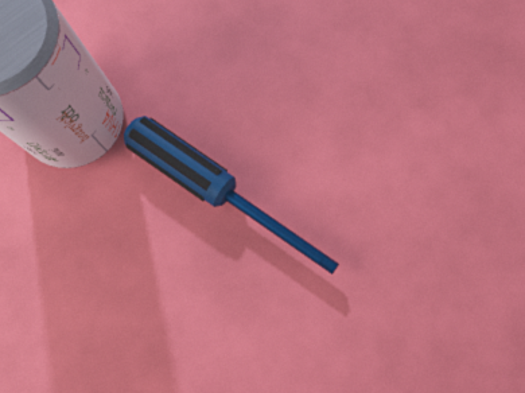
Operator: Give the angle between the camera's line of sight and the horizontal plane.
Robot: 76°.
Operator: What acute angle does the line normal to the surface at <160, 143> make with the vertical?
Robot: 7°.
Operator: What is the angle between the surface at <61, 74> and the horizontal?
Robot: 90°.
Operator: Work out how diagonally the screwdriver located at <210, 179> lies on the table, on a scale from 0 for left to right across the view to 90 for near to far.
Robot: 36°.
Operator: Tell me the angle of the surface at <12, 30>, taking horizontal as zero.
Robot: 0°.
